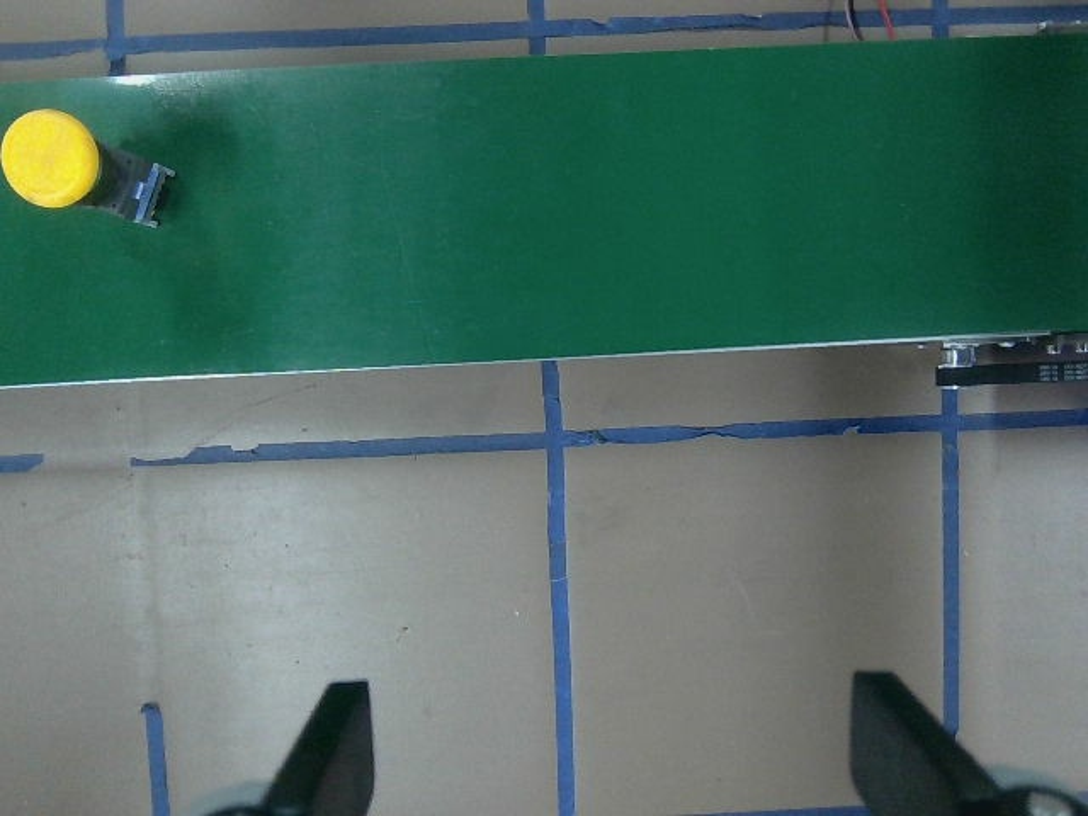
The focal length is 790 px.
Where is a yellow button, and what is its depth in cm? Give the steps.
Pixel: (51, 157)
Opposite edges: (50, 109), (50, 206)
Size in pixels = 206 - 109 = 97 px
Real size ~ 4.0 cm
Distance from the camera = focal length * real size / size in pixels = 790 * 4.0 / 97 = 32.6 cm
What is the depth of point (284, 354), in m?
0.395
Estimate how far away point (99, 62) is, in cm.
45.4
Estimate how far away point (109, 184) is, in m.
0.354
